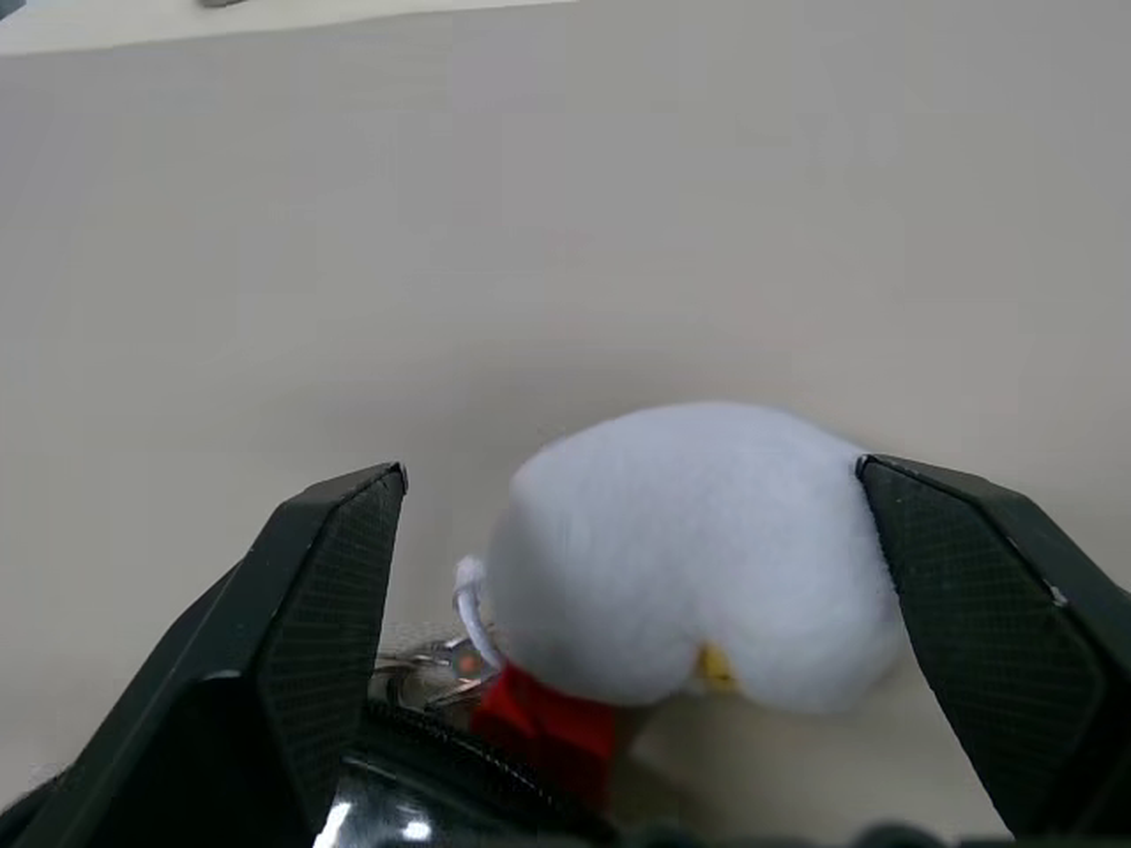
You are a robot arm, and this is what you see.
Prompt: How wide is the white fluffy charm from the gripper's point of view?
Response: 5.5 cm

